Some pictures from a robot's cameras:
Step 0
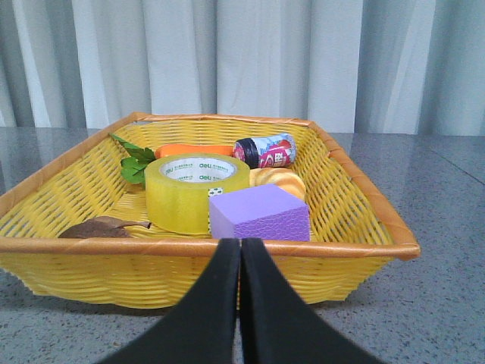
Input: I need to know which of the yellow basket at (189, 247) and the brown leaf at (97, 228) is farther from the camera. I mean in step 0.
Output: brown leaf
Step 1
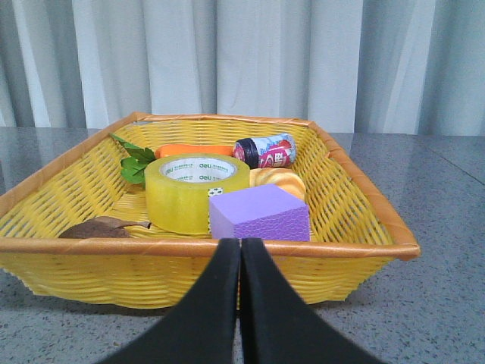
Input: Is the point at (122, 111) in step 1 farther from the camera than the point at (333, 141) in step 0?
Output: Yes
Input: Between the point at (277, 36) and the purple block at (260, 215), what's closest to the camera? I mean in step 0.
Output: purple block at (260, 215)
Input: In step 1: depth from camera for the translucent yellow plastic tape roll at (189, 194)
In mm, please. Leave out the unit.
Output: 339
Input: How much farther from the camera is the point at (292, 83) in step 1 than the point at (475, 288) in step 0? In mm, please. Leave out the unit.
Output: 425
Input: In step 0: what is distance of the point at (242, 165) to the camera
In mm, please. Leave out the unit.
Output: 404
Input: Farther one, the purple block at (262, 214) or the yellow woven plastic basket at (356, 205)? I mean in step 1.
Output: yellow woven plastic basket
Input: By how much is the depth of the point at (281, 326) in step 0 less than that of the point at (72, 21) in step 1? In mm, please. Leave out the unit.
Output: 611
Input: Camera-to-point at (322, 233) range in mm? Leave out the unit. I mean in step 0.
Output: 345
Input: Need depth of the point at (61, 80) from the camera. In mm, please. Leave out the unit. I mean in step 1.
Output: 725
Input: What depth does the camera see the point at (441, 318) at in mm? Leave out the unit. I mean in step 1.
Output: 271
